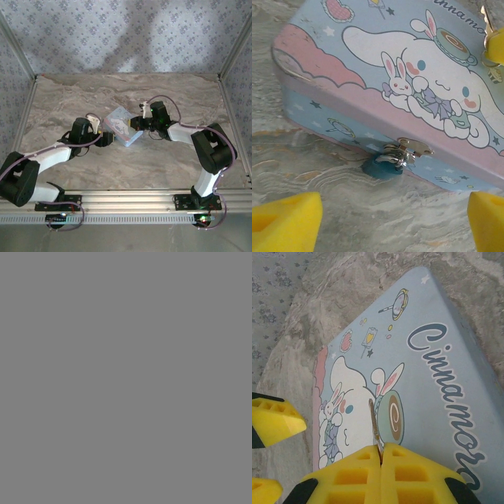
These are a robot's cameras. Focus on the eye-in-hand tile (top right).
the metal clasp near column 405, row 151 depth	0.125m
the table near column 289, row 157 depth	0.148m
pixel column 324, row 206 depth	0.146m
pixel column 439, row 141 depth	0.108m
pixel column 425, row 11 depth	0.139m
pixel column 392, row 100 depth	0.107m
